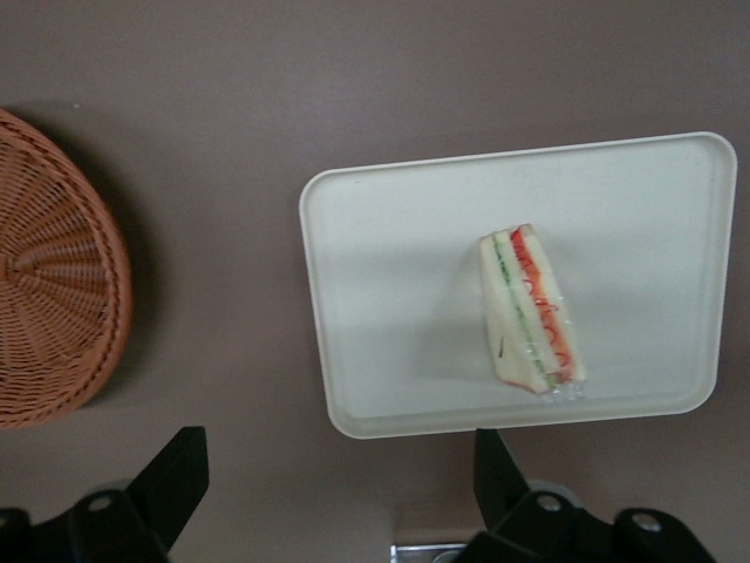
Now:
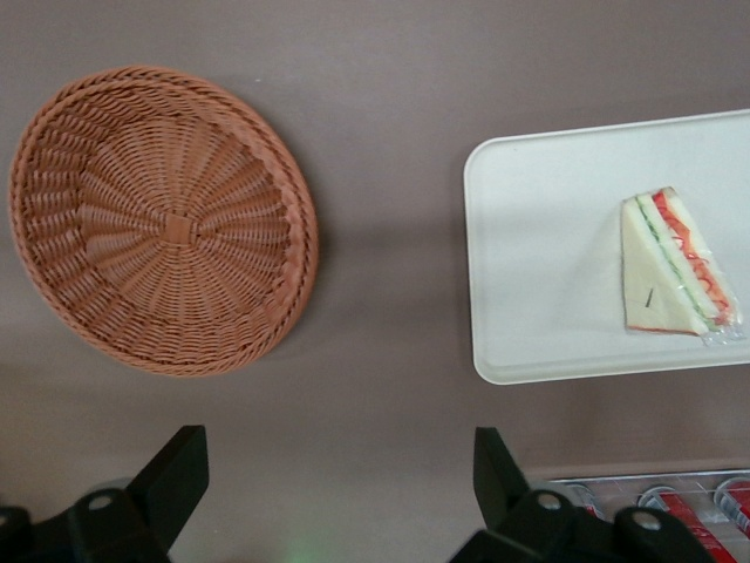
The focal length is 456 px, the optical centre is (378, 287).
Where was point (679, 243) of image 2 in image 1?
[529, 287]
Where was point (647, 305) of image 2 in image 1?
[500, 355]
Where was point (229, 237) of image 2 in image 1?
[49, 274]
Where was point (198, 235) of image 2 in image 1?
[15, 271]
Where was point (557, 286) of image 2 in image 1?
[416, 331]
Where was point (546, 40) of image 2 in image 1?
[380, 66]
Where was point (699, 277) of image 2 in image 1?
[544, 326]
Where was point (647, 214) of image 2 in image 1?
[502, 253]
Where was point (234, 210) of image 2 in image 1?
[54, 245]
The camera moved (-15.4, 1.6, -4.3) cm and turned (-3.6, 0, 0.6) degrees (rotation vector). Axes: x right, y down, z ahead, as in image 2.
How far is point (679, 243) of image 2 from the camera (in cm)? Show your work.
Same point in image 1: (529, 287)
Lens distortion: small
Corrected for the turn = (529, 287) rotated by (3.6, 0, -0.6) degrees = (529, 257)
Parallax in x = 529 - 679 = -150 px
Pixels from centre = 529 - 378 = 151 px
Depth = (focal length * move right - pixels from centre * move ahead) / parallax = (456 * (-15.4) - 151 * (-4.3)) / (-150) = (-7022.4 - (-649.3)) / (-150) = -6373.1 / (-150) = 42.5 cm
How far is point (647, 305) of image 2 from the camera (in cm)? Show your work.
Same point in image 1: (500, 355)
Lens distortion: small
Corrected for the turn = (500, 355) rotated by (3.6, 0, -0.6) degrees = (500, 325)
Parallax in x = 500 - 647 = -147 px
Pixels from centre = 500 - 378 = 122 px
Depth = (focal length * move right - pixels from centre * move ahead) / parallax = (456 * (-15.4) - 122 * (-4.3)) / (-147) = (-7022.4 - (-524.6)) / (-147) = -6497.8 / (-147) = 44.2 cm
